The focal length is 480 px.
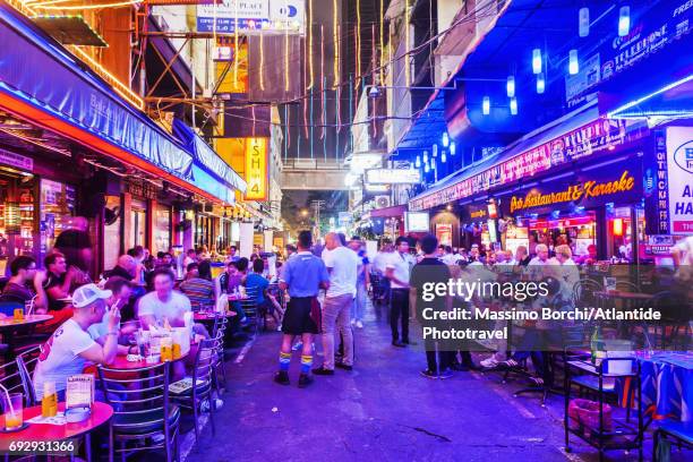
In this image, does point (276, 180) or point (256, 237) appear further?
point (276, 180)

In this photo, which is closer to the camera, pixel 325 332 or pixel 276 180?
pixel 325 332

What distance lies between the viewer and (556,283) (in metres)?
7.17

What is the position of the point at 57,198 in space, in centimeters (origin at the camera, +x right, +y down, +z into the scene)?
(-565, -63, 938)

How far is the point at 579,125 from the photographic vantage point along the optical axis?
32.9ft

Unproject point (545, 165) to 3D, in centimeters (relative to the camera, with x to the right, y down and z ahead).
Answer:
(464, -152, 1122)

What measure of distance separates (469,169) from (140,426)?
19.0m

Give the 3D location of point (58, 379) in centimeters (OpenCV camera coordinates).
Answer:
(-228, 118, 381)

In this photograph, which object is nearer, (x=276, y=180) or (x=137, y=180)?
(x=137, y=180)

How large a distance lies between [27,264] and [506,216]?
1375 centimetres

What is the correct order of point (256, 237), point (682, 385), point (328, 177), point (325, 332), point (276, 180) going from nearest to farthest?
point (682, 385)
point (325, 332)
point (256, 237)
point (276, 180)
point (328, 177)

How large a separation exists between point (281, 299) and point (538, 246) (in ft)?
21.2

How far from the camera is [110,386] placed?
4.36m

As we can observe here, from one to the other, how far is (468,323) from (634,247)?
4773mm

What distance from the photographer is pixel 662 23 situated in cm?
643

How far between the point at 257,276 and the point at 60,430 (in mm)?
7668

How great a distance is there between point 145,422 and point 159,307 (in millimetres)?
2021

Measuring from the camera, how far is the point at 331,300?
24.5ft

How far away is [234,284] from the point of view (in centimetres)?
1051

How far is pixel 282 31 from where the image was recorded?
13898mm

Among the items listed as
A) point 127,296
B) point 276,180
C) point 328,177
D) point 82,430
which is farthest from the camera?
point 328,177

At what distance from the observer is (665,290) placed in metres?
8.05

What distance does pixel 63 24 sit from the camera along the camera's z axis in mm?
6773
